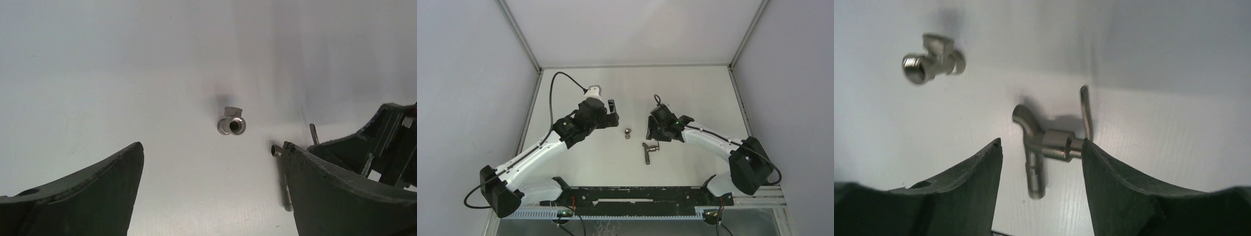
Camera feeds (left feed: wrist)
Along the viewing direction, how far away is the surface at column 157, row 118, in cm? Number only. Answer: 33.5
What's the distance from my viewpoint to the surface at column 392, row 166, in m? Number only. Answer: 0.214
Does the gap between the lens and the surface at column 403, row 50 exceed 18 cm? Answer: yes
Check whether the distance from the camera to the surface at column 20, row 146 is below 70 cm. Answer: yes
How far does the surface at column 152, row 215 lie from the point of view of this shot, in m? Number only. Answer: 0.325
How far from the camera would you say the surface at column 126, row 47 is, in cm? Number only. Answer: 33.2
